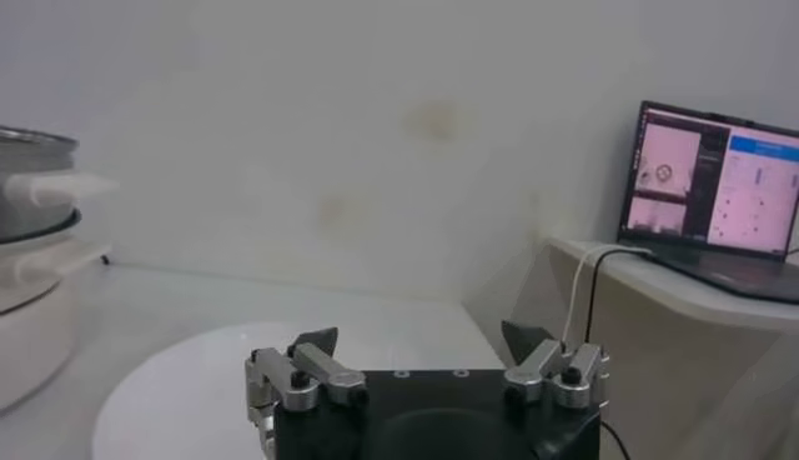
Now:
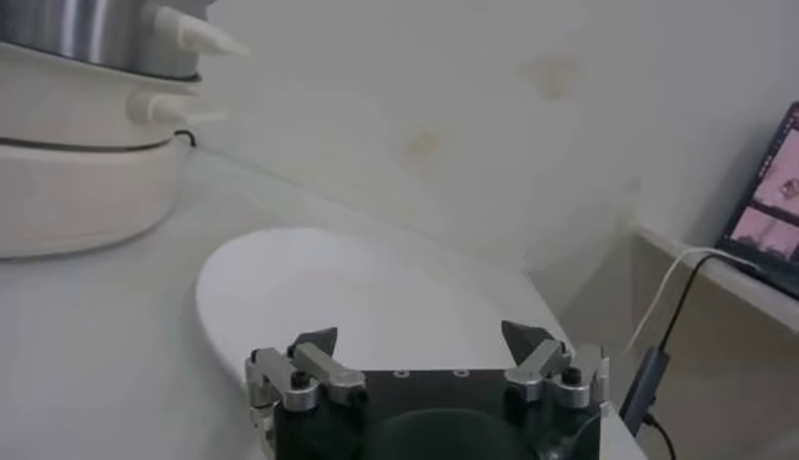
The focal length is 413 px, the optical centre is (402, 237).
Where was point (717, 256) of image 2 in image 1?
[613, 251]
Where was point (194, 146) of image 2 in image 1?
[107, 265]
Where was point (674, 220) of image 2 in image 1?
[578, 222]
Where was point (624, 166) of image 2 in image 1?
[520, 186]
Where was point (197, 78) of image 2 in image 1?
[76, 218]
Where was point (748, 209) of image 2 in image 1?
[634, 199]
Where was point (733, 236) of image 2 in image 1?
[629, 226]
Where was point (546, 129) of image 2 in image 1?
[441, 170]
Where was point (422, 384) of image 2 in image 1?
on the gripper
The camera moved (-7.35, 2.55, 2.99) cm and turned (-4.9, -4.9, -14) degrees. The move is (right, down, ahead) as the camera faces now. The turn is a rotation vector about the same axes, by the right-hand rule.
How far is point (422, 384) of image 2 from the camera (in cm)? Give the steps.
In image 1: it moves with the camera, so can't triangulate
Estimated depth ≈ 15.6 cm
